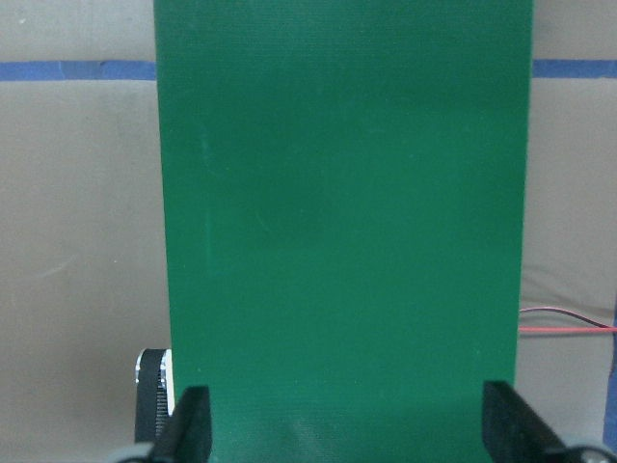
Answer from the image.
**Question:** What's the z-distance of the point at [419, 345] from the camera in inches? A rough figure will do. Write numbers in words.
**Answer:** eight inches

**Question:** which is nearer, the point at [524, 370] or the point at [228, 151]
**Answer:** the point at [228, 151]

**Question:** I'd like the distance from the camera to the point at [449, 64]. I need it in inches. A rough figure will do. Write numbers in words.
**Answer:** seven inches

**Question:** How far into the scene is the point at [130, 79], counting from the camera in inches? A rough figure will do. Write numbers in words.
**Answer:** ten inches

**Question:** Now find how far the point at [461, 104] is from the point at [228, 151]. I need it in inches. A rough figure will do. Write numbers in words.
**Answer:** four inches

